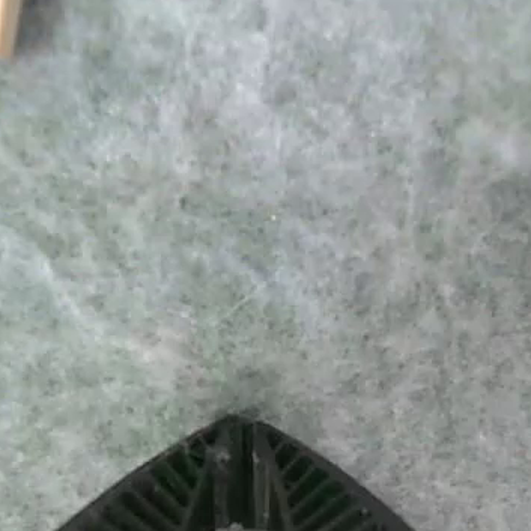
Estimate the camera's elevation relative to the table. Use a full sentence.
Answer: The camera is 11.1 centimeters above the table.
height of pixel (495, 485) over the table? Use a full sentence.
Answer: Relative to the table, the height of pixel (495, 485) is 0.0 centimeters.
